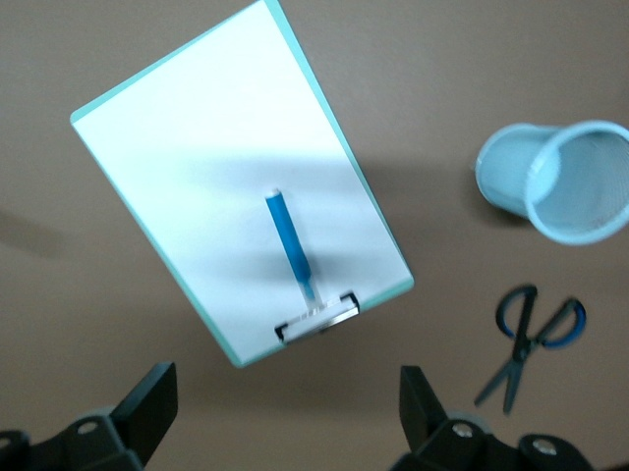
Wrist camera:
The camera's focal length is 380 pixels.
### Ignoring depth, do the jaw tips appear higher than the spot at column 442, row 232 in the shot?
No.

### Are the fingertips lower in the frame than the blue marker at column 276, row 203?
Yes.

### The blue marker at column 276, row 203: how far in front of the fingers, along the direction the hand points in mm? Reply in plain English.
Along where the gripper points, the separation between its tips and the blue marker is 212 millimeters.

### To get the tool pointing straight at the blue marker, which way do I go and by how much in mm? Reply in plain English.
Lining the jaws up with the blue marker requires a translation of 26 millimeters left and 68 millimeters up.

